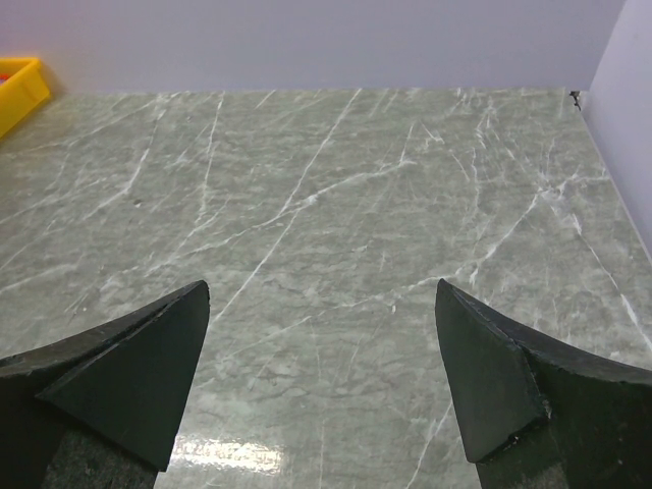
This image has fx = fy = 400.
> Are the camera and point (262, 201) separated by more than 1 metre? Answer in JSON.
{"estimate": false}
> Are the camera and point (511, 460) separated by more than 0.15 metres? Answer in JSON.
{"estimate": false}
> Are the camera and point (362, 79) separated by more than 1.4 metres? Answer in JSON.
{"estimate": false}
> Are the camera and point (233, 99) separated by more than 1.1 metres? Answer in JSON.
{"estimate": false}
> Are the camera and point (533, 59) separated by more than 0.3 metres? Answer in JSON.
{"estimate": true}
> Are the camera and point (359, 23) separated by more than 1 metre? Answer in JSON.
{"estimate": false}
